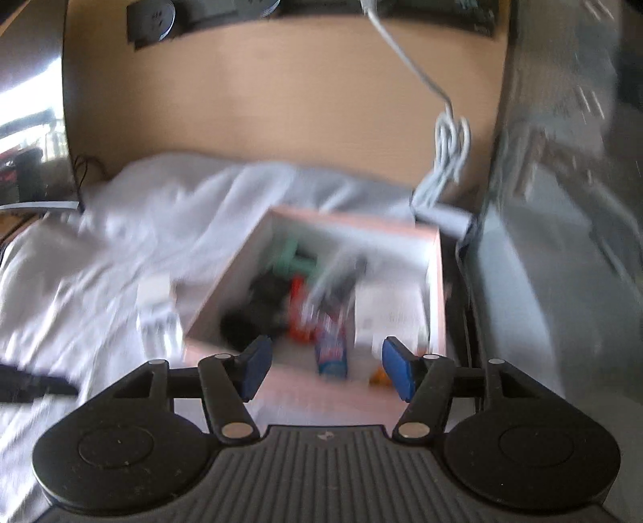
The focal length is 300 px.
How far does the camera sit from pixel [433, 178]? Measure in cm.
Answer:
approx. 32.5 cm
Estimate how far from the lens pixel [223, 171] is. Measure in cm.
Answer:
approx. 38.6 cm
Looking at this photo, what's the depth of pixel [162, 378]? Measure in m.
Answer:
approx. 0.073 m
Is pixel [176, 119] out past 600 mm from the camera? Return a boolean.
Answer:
false
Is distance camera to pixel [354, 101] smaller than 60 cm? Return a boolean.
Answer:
true
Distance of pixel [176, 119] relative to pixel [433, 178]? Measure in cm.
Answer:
approx. 37.2 cm
